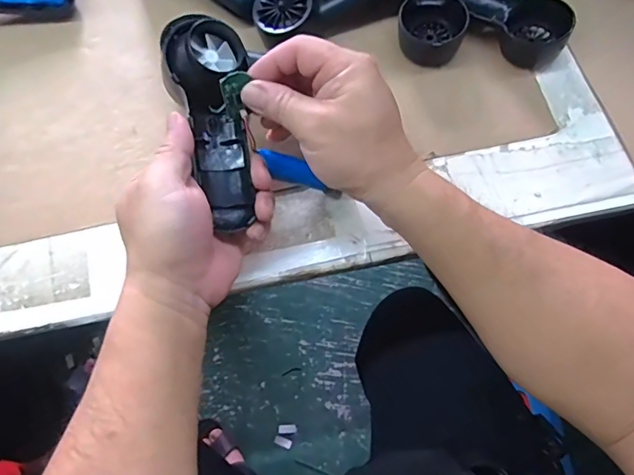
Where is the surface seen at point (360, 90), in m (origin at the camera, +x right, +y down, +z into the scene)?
(0.028, -0.095, 0.309)

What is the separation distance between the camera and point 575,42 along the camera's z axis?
1.516 ft

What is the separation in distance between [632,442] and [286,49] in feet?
1.115

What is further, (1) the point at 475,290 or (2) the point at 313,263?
(2) the point at 313,263

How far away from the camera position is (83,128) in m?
0.444

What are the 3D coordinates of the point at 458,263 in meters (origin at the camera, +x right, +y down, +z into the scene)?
(0.098, 0.018, 0.325)

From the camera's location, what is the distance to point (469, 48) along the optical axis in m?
0.459

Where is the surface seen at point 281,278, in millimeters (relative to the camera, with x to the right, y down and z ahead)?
(-28, 34, 391)

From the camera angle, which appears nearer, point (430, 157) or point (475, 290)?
point (475, 290)

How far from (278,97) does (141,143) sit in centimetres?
17.4

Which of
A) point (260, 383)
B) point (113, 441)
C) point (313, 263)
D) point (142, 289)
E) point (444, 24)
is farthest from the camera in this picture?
point (260, 383)

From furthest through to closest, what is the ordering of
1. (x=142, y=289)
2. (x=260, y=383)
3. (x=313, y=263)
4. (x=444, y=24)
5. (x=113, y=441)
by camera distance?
(x=260, y=383) > (x=444, y=24) > (x=313, y=263) > (x=142, y=289) > (x=113, y=441)

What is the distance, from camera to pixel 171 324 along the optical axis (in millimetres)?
300

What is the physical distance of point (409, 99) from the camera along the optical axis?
0.442 metres

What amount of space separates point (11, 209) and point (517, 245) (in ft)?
1.339

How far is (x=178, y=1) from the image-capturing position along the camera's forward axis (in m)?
0.487

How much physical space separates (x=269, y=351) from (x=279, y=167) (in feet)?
2.557

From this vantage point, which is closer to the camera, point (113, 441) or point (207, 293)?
point (113, 441)

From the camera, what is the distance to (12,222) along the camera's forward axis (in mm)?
414

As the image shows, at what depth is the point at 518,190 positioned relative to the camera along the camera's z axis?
1.329 ft

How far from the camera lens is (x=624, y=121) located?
1.519ft

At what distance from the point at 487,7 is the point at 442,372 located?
37.0 cm

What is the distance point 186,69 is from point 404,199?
17.8cm
